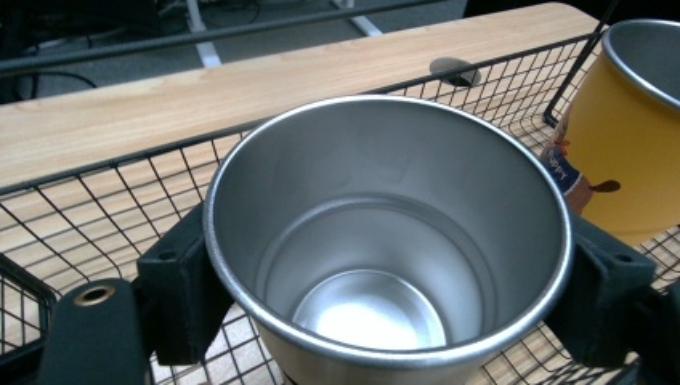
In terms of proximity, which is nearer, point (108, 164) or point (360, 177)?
point (360, 177)

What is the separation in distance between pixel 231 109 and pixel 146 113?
0.206 feet

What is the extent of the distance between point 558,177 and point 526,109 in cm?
14.7

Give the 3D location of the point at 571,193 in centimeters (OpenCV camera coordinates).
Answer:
(11.1, 0.0, 16.5)

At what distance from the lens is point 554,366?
17.2 centimetres

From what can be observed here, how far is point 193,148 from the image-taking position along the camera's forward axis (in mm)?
245

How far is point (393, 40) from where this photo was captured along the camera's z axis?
14.07 inches

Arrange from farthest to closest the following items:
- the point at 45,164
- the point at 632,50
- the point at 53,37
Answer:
the point at 53,37
the point at 45,164
the point at 632,50

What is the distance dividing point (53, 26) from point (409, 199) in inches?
77.79

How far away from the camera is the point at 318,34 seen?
1.600 metres

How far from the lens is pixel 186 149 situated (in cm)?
24.4

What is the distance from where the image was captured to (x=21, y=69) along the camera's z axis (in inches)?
3.99

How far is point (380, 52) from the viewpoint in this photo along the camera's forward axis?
1.122ft

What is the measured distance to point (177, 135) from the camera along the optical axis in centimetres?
25.2

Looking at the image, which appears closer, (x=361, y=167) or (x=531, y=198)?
(x=531, y=198)

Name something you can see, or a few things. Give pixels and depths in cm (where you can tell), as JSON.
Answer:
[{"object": "plain steel cup", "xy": [388, 241]}, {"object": "yellow cup", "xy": [629, 137], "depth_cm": 13.5}]

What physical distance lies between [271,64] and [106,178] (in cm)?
16.7

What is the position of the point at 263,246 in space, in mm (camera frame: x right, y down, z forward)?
(-20, 14, 92)
